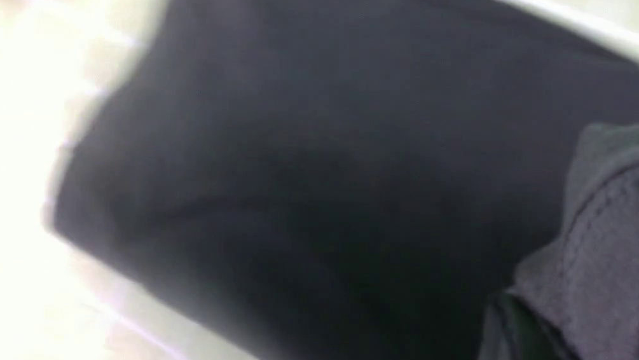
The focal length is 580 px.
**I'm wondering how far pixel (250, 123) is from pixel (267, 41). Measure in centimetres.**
4.9 centimeters

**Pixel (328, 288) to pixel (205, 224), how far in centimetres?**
8.5 centimeters

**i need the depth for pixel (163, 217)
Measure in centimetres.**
35.5 centimeters

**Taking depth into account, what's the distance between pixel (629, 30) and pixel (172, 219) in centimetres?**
27.8 centimeters

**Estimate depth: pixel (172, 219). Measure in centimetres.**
35.3 centimeters

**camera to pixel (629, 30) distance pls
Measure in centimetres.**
30.8 centimeters

